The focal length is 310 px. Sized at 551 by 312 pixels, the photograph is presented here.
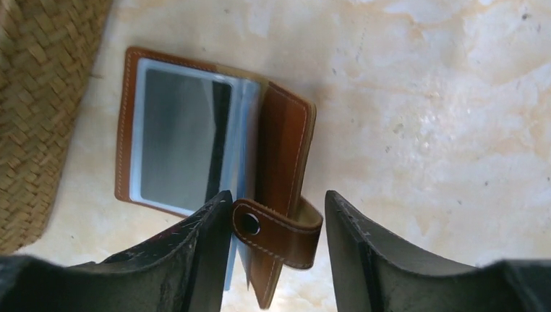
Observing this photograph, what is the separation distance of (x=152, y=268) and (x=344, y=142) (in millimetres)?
144

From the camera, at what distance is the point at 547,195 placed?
174mm

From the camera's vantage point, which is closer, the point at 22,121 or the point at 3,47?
the point at 3,47

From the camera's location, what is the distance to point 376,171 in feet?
0.617

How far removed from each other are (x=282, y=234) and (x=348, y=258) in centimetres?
3.9

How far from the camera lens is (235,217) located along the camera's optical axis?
0.132 m

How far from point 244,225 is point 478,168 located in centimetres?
14.1

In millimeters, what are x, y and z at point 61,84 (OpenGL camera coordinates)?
(-121, 41, -180)

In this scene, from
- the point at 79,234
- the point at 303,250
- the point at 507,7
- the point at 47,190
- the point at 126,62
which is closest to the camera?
the point at 303,250

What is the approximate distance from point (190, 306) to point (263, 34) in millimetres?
147

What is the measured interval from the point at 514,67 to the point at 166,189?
0.215 meters

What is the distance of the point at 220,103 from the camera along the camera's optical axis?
18.2 cm

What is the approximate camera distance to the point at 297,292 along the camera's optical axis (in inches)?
8.75

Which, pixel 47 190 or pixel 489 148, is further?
pixel 47 190

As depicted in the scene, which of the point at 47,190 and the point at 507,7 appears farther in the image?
the point at 47,190

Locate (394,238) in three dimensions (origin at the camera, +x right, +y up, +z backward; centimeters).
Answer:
(3.5, -2.4, -8.9)

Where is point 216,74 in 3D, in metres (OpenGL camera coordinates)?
(-0.033, 0.046, -0.180)

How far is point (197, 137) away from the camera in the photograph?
19.1cm

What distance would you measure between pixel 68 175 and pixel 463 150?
0.265 m

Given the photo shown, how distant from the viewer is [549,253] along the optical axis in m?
0.182

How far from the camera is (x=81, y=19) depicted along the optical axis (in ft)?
0.550

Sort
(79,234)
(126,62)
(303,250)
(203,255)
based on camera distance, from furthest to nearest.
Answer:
(79,234) → (126,62) → (303,250) → (203,255)

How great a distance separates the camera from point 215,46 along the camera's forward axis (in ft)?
0.607
